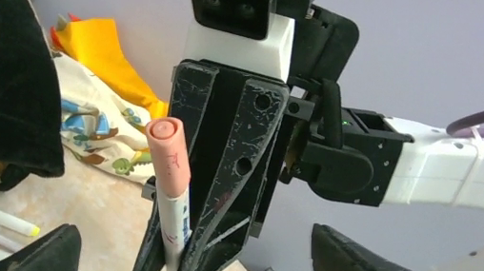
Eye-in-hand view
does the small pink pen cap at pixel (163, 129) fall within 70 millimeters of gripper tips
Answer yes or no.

yes

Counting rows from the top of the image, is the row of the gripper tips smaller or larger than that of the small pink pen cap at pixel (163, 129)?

larger

